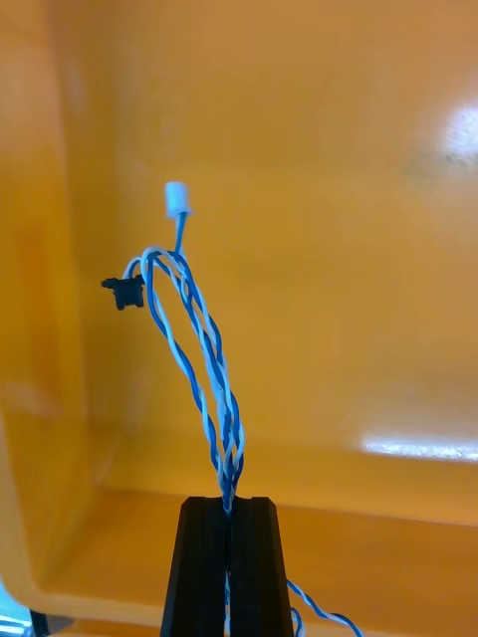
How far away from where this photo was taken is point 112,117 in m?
0.169

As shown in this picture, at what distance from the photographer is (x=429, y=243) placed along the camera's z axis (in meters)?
0.178

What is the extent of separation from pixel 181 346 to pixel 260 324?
4.3 cm

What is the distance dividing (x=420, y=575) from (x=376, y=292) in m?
0.158

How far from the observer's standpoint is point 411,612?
0.639 ft

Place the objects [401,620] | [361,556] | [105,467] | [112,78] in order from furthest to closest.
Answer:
1. [105,467]
2. [361,556]
3. [401,620]
4. [112,78]

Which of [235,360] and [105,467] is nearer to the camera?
[235,360]

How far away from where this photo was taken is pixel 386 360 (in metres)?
0.202

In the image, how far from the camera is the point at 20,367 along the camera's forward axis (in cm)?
16.8

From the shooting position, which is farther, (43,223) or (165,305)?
(165,305)

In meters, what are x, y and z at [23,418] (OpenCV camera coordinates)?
(-0.091, 0.044, 0.172)

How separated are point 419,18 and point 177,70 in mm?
95

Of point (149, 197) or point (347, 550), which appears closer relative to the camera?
point (149, 197)

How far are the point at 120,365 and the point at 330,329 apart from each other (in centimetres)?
11.3

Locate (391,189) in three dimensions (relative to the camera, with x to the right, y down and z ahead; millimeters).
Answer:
(71, -56, 171)

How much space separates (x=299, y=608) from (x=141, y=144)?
0.234 meters

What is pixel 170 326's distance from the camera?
0.204m

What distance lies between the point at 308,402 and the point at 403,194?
0.114 m

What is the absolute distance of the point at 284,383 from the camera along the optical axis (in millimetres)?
211

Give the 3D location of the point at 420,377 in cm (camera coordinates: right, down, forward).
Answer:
(9.9, 3.1, 20.4)

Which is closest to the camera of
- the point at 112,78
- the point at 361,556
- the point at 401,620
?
the point at 112,78

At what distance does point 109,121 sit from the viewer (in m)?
0.170

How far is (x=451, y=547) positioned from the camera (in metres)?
0.226
